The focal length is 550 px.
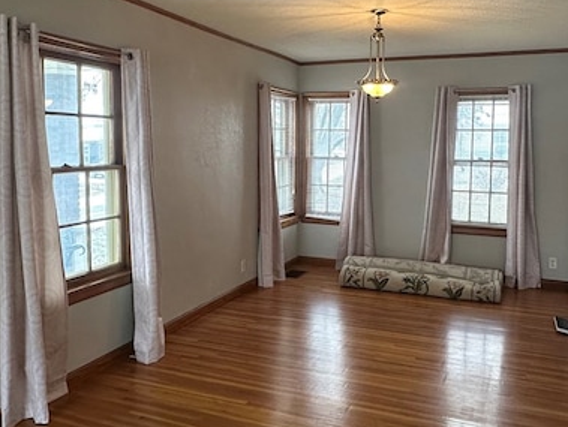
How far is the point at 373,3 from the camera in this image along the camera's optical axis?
3.75 m

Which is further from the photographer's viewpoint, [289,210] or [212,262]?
[289,210]

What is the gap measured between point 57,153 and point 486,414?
2927mm

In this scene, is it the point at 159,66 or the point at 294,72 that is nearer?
the point at 159,66

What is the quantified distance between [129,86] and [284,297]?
275cm

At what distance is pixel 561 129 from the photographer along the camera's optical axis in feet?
18.7

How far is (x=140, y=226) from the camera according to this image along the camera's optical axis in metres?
3.75

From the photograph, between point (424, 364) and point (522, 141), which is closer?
point (424, 364)

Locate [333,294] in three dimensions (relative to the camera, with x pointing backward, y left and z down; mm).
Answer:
(-5706, -503, 815)

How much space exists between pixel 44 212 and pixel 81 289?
67 centimetres

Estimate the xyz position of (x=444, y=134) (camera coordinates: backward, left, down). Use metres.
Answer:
(-6.05, -1.76, -0.88)

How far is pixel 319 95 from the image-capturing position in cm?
666

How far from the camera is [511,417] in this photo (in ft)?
10.5

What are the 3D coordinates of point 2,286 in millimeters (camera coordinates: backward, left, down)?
(-2863, 1444, 372)

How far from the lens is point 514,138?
577 centimetres

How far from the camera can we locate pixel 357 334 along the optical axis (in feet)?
14.8

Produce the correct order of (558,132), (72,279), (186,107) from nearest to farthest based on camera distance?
(72,279) → (186,107) → (558,132)

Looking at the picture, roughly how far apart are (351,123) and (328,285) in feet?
6.18

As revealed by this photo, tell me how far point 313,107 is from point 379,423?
4470mm

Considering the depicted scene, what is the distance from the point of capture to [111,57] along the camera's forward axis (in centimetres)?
357

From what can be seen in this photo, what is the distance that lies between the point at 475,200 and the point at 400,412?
3.59m

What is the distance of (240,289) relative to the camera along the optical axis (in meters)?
5.57

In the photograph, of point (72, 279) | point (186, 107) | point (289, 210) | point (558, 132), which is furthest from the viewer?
point (289, 210)
